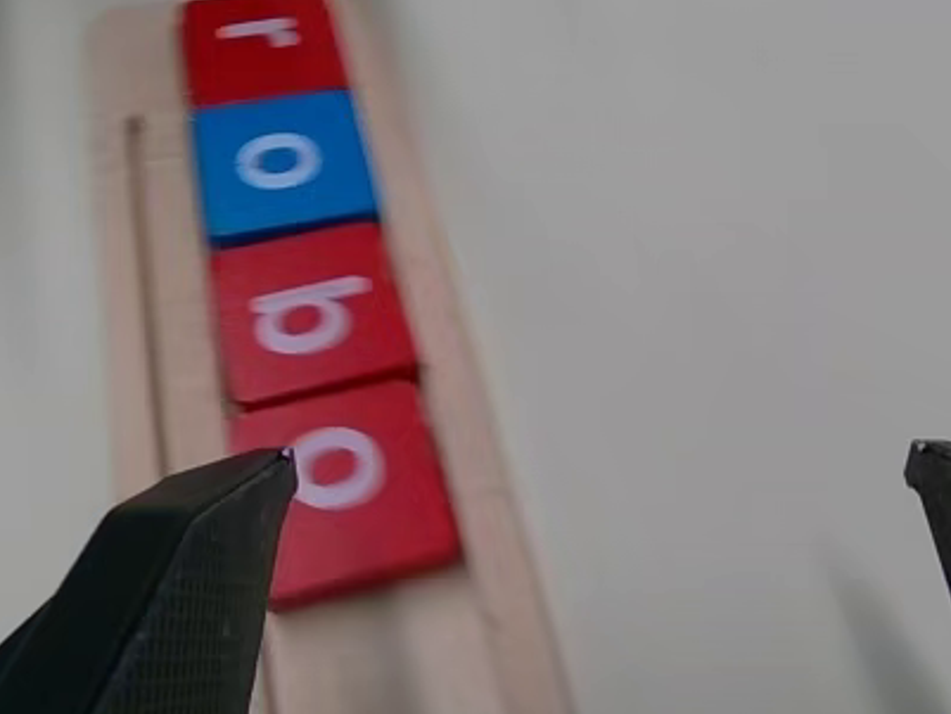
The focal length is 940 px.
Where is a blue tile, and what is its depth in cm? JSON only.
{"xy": [283, 169], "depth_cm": 17.3}
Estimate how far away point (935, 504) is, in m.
0.10
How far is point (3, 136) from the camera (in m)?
0.18
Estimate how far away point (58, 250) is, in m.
0.17
